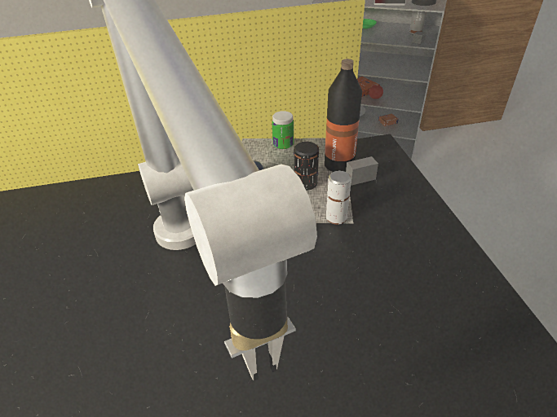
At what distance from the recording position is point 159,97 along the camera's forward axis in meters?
0.523

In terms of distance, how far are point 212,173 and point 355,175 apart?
0.808 m

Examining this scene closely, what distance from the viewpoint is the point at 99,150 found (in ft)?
5.269

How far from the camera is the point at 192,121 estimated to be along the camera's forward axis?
0.480m

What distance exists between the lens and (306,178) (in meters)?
1.171

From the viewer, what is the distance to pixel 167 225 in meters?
1.026

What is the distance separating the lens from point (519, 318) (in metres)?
0.878

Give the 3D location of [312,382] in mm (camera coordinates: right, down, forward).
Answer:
(62, 315, 785)

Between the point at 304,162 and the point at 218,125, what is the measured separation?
0.673 m

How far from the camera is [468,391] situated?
76.8 centimetres

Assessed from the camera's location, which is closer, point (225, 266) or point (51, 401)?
point (225, 266)

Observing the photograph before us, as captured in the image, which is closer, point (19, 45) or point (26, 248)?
point (26, 248)

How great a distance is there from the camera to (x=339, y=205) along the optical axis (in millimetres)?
1050

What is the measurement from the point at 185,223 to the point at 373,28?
176.8 centimetres

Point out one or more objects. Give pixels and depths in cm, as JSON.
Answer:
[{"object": "jar", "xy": [282, 129], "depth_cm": 131.0}, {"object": "bottle", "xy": [342, 118], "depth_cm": 114.6}, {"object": "block", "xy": [362, 170], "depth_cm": 119.3}, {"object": "can", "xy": [338, 197], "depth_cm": 103.3}]

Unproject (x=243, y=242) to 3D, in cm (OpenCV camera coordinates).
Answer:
(-3.2, 3.1, 39.1)

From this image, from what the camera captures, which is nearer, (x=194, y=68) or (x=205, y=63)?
(x=194, y=68)

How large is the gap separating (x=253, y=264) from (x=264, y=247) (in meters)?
0.021
